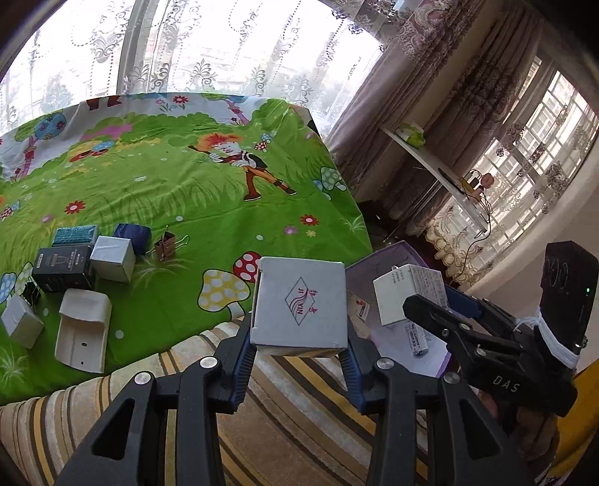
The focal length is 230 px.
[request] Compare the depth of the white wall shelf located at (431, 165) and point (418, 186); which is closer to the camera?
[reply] I'd say the white wall shelf located at (431, 165).
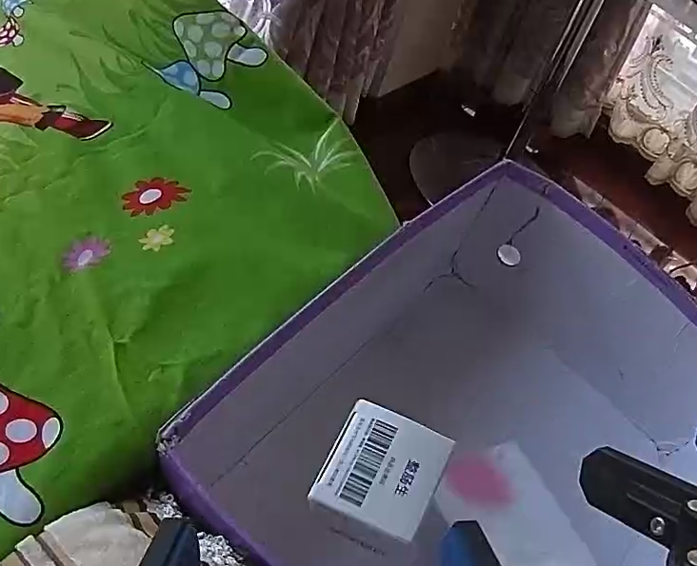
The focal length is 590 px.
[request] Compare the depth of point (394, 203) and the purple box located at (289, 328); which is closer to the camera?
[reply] I'd say the purple box located at (289, 328).
